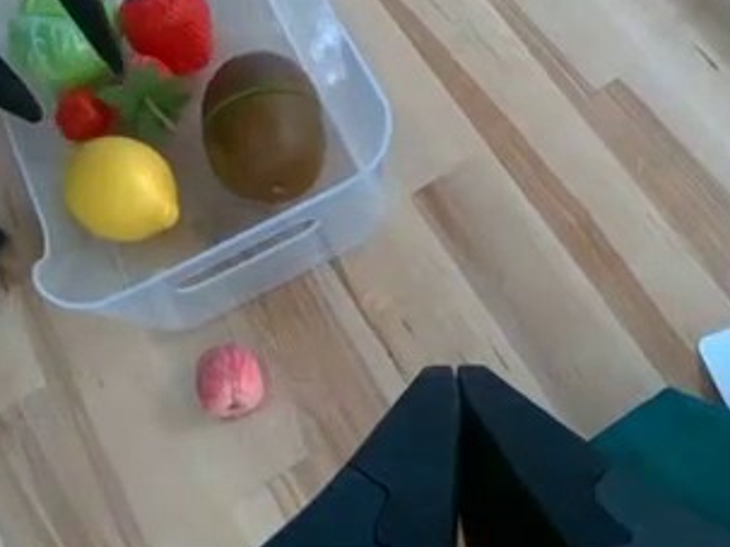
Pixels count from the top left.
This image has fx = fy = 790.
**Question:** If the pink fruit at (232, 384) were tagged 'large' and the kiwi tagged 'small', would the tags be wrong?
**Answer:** yes

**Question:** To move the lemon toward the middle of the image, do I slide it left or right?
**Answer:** right

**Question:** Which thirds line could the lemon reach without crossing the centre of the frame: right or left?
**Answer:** left

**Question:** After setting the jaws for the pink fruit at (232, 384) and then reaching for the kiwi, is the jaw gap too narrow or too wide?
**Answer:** too narrow

